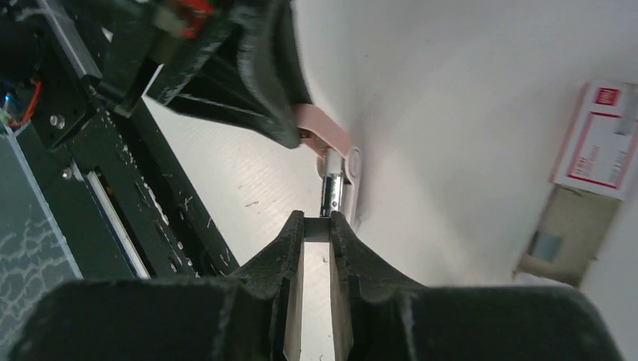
Prompt: I need the depth offset of the spot at (121, 273) relative to the spot at (379, 72), please. Answer in mm. Reply in plain English.
Response: 64 mm behind.

